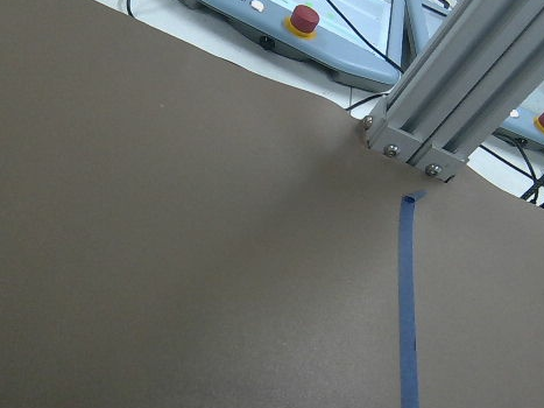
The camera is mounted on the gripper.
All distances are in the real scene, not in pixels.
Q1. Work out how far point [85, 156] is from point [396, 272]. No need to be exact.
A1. 18 cm

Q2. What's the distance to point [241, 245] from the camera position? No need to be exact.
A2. 27 cm

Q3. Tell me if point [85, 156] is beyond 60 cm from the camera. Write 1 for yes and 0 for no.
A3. 0

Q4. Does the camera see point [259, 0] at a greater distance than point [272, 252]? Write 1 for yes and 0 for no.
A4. 1

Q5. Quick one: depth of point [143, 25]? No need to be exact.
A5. 35 cm

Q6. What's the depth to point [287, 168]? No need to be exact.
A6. 32 cm

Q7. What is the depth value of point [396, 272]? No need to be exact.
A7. 30 cm

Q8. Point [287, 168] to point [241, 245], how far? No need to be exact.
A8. 7 cm

